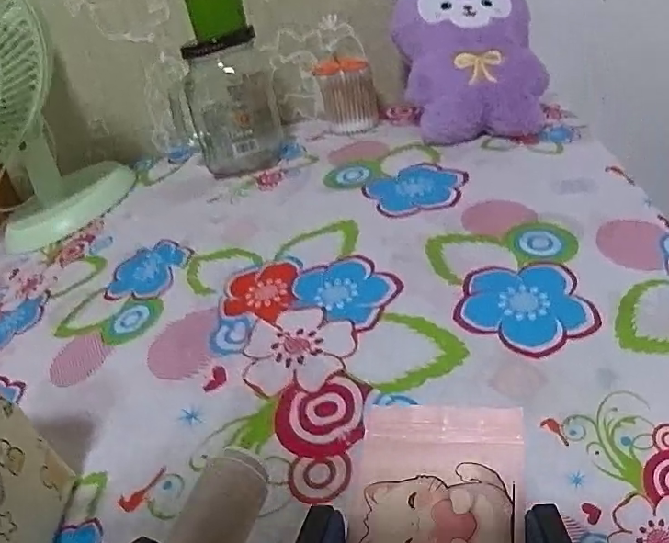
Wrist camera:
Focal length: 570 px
From where the picture was taken, the point at (383, 425) is about 5.3in away.
The point at (189, 86) and the point at (383, 425) sit about 18.3in from each other.
Looking through the camera, the point at (275, 514) is about 8.9in away.
In camera coordinates, the point at (198, 270) has a depth of 16.4in.
Of the point at (270, 371) and the point at (646, 38), the camera is farther from the point at (646, 38).
The point at (189, 86) is at a depth of 20.2in.
Between the point at (270, 371) and the point at (646, 38), the distance is 23.4in.
